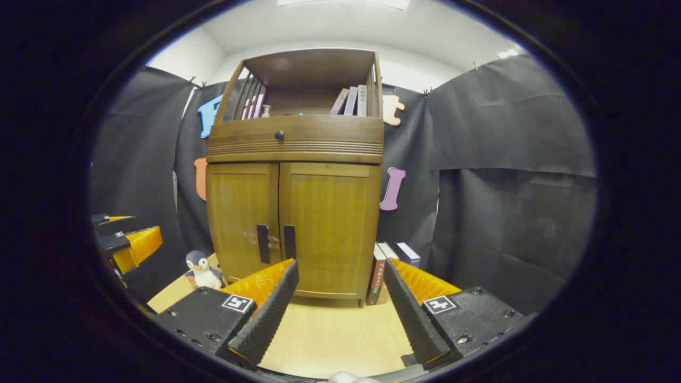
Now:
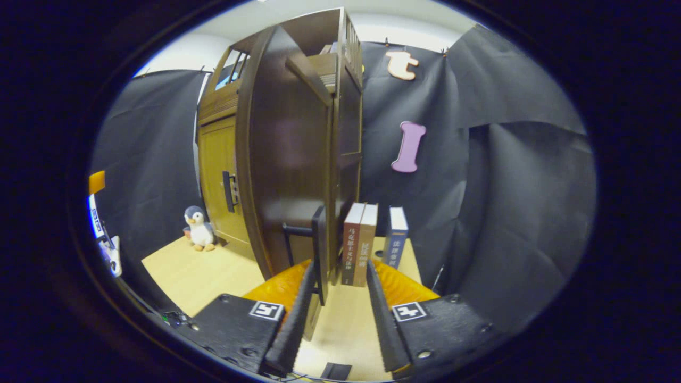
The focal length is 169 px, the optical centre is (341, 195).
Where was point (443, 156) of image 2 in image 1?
[418, 194]
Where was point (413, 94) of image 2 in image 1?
[397, 140]
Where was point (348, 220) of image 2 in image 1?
[378, 257]
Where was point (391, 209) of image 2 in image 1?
[399, 245]
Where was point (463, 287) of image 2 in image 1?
hidden
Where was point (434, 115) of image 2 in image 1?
[412, 158]
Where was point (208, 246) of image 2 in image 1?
hidden
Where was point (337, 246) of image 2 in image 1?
[369, 278]
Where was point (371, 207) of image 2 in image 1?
[382, 244]
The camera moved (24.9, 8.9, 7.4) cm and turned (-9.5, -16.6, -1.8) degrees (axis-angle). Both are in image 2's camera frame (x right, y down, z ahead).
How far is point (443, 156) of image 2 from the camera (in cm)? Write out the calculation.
In image 1: (418, 194)
Lens distortion: too large to triangulate
Depth ≈ 78.2 cm
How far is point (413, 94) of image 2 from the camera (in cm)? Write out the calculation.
In image 1: (397, 140)
Lens distortion: too large to triangulate
Depth ≈ 71.9 cm
